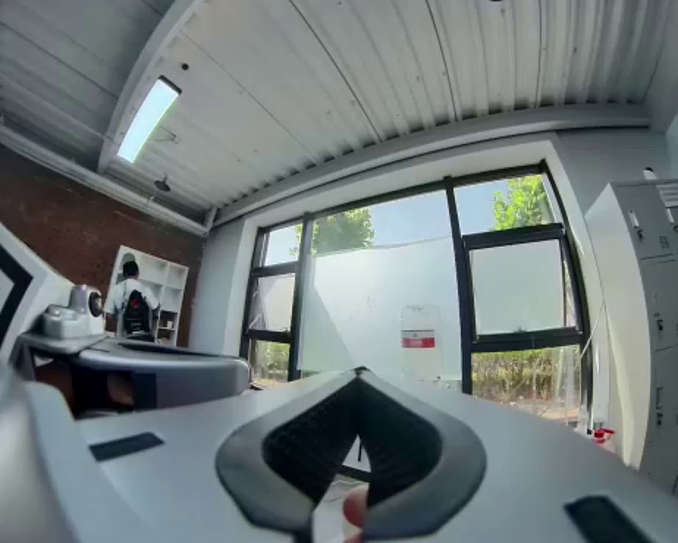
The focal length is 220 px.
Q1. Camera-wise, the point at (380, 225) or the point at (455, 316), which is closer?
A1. The point at (455, 316).

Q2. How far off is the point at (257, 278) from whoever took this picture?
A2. 300 cm.

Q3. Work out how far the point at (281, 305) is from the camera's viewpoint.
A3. 268 cm.

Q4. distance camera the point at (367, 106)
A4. 155 cm.

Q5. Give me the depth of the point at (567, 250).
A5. 118 cm.

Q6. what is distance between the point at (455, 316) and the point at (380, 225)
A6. 116 cm.

